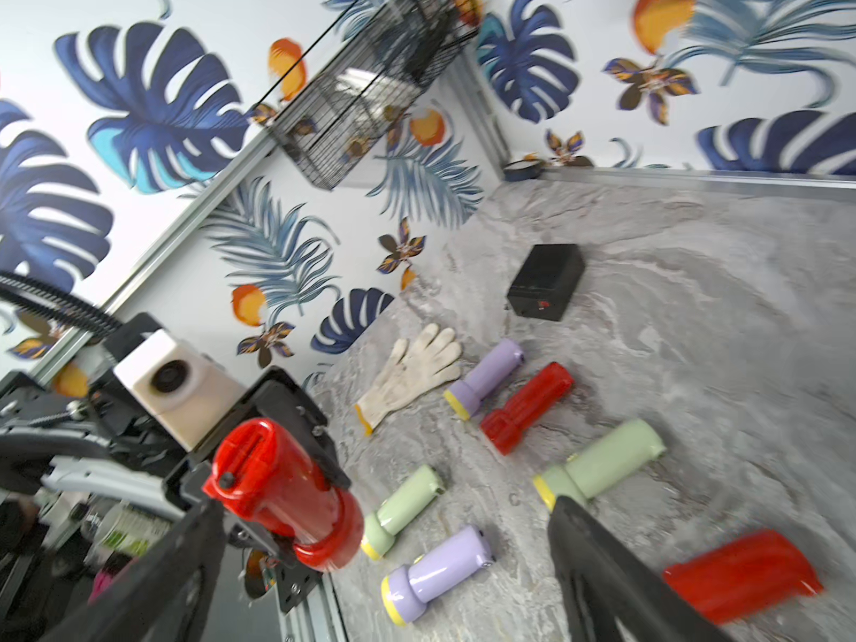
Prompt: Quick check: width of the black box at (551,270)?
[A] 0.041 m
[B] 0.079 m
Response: B

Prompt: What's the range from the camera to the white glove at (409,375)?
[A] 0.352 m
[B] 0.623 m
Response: B

